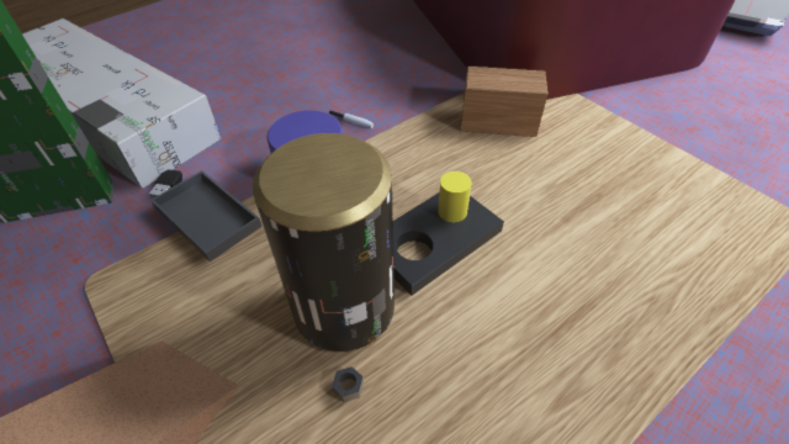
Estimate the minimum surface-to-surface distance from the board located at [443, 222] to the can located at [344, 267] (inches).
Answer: 0.3
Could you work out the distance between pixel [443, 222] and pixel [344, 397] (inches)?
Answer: 5.6
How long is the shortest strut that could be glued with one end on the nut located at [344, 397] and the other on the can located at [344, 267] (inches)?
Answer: 0.5
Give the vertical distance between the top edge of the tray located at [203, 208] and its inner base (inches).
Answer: 0.3
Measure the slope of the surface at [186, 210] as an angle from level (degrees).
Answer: 0
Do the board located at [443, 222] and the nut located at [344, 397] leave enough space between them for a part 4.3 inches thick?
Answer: Nope
